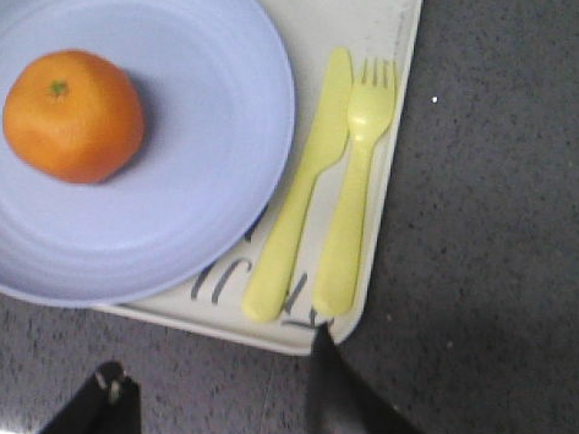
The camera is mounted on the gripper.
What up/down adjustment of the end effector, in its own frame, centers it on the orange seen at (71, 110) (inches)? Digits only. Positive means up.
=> 1.0
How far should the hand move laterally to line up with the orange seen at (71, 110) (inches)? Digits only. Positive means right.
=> -2.8
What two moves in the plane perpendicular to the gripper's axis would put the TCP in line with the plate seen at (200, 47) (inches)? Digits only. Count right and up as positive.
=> (-0.4, 2.0)
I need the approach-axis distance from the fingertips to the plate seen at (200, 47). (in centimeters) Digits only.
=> 29.2
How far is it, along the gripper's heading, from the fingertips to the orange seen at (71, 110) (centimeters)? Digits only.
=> 20.4
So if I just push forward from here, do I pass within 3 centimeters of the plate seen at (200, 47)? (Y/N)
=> N.
